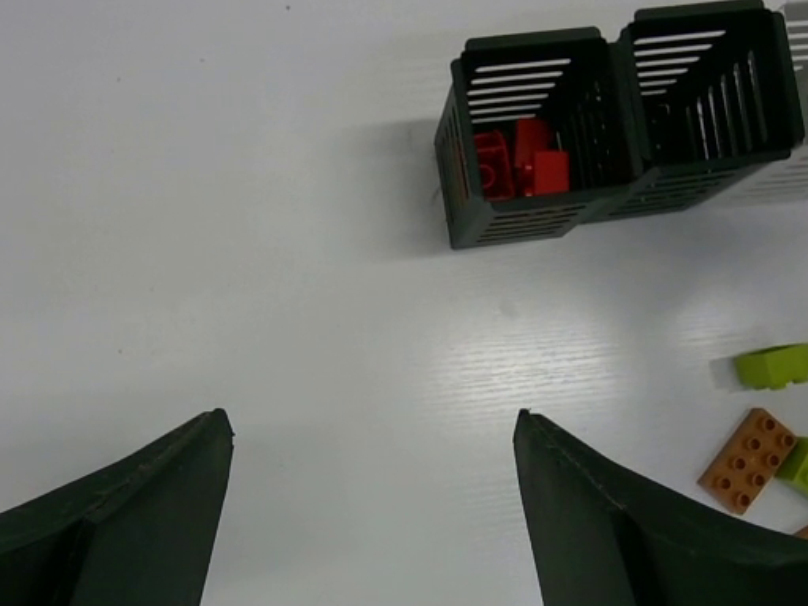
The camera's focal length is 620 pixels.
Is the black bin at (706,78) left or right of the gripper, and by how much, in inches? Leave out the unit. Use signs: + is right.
7.5
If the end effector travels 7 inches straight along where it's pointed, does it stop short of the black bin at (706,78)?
yes
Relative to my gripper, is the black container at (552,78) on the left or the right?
right
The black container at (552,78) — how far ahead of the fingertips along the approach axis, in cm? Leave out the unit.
24.8
